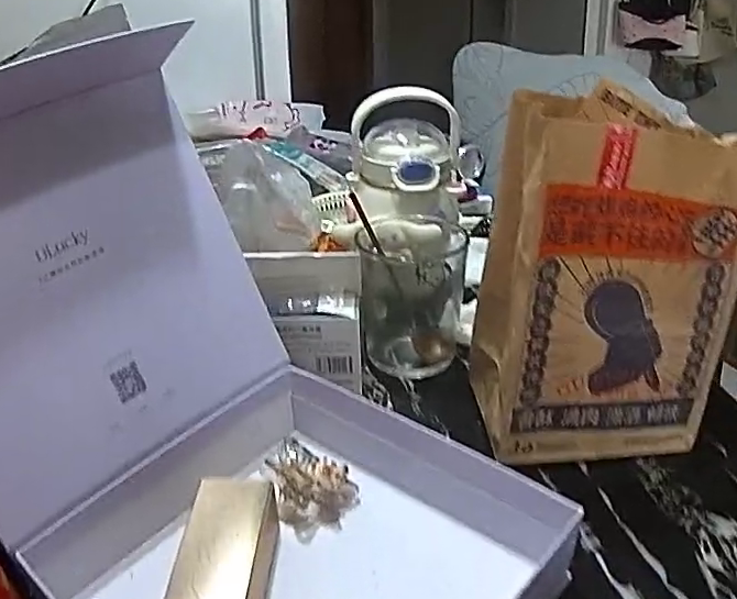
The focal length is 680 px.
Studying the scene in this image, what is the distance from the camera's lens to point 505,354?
41.1 cm

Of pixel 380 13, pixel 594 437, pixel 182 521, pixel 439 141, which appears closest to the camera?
pixel 182 521

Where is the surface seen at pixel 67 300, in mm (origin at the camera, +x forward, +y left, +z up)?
(356, 169, 5)

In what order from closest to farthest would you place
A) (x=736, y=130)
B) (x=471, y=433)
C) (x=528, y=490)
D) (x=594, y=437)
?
(x=528, y=490) → (x=594, y=437) → (x=471, y=433) → (x=736, y=130)

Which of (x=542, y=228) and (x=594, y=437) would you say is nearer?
(x=542, y=228)

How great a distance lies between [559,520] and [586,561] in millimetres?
51

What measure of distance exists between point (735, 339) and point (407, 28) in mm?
2515

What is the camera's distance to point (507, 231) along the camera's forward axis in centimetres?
40.2

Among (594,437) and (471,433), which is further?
(471,433)

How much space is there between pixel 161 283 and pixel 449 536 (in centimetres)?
23.2

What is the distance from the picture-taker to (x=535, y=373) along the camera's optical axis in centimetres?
40.4

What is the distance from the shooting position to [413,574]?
35.9 cm

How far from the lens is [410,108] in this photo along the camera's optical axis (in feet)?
1.86

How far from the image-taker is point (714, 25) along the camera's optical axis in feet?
6.08

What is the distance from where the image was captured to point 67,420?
1.128 ft

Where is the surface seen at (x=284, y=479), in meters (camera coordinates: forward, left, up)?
(0.394, 0.051, -0.107)

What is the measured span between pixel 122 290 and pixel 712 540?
1.298ft

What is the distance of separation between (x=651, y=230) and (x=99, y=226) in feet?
1.05

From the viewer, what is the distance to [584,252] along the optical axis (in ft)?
1.22

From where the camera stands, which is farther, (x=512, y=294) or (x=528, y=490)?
(x=512, y=294)

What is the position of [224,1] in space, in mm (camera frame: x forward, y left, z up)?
(952, 219, 464)

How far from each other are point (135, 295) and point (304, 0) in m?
3.66

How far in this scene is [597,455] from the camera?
43.8cm
